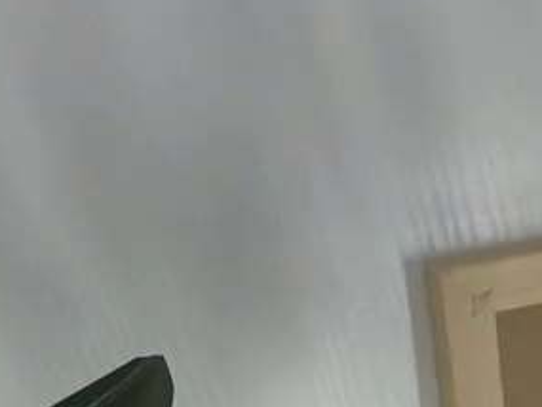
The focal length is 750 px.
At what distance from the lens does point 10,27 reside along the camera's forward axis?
20.2 cm

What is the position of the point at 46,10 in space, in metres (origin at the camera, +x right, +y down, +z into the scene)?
(-0.056, -0.048, 0.202)

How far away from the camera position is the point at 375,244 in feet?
0.694

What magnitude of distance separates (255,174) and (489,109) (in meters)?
0.070

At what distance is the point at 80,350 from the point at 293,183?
0.243ft

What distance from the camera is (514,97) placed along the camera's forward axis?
0.213m

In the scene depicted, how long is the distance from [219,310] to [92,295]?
0.113 ft

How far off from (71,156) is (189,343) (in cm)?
5.9

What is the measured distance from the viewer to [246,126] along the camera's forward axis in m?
0.207

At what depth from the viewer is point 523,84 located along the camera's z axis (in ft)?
0.699

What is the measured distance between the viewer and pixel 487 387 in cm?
20.6

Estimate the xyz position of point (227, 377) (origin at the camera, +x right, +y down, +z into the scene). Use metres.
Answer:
(-0.012, 0.049, 0.210)

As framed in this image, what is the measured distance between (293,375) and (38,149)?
92mm

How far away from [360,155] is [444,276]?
4.2 centimetres

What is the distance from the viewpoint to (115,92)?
204 mm

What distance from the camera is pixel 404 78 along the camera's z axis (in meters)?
0.210

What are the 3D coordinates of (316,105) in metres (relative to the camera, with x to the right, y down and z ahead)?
(0.013, -0.026, 0.209)

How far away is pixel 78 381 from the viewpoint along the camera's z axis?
0.677ft
